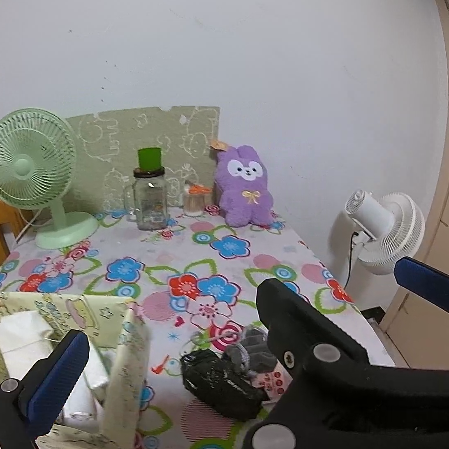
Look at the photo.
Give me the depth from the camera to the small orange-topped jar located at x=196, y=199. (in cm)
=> 62.8 centimetres.
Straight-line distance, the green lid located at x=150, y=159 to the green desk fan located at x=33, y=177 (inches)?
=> 9.9 inches.
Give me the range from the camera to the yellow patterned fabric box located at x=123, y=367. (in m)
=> 0.192 metres.
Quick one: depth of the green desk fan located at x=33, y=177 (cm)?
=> 40.0 centimetres.
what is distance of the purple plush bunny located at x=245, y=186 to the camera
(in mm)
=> 582 millimetres.
